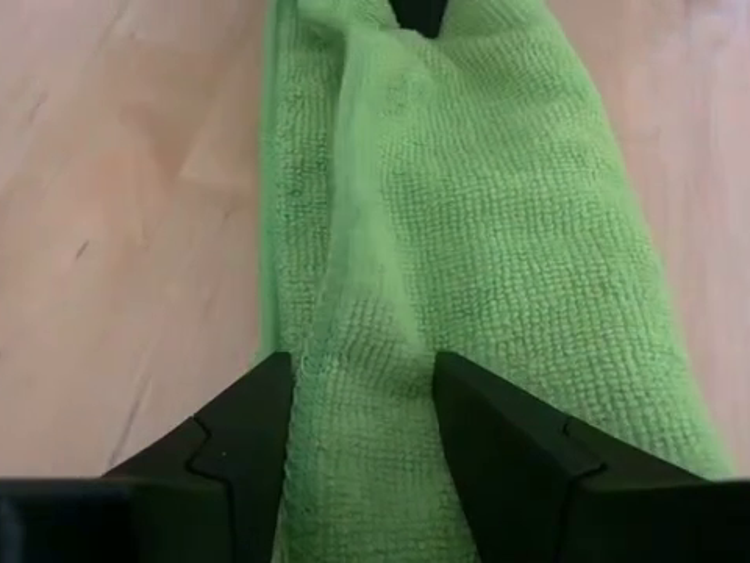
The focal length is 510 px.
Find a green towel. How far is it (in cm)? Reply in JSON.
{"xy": [457, 241], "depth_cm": 11.9}
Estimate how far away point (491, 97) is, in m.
0.142
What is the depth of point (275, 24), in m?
0.168
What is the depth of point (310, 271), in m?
0.122
